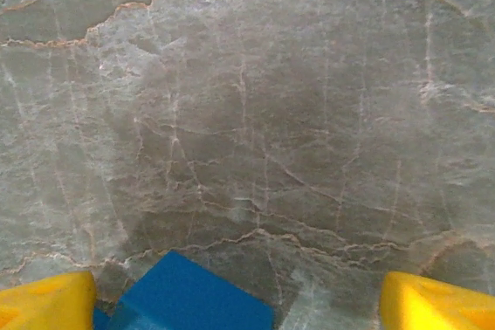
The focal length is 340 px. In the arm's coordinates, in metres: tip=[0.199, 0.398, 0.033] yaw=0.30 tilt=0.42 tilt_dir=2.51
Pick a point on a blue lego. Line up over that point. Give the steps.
Blue lego: at (182, 320)
Spot straight below the gripper: (250, 267)
Gap right in the picture ≈ -0.012 m
Gap up in the picture ≈ -0.004 m
Picture right, in the arm's axes = (cos(yaw), sin(yaw)) = (cos(0.30), sin(0.30)) = (0.955, 0.296)
Picture up, in the arm's axes = (-sin(yaw), cos(yaw)) = (-0.296, 0.955)
Move = gap right · picture right + gap up · picture up = -0.012 · (0.955, 0.296) + (-0.004) · (-0.296, 0.955) = (-0.010, -0.007) m
New position = tip + move = (0.199, 0.398) + (-0.010, -0.007) = (0.189, 0.391) m
Distance to move = √((-0.010)² + (-0.007)²) = 0.012 m
Already lined up (within 0.02 m)? 0.012 < 0.02, so yes
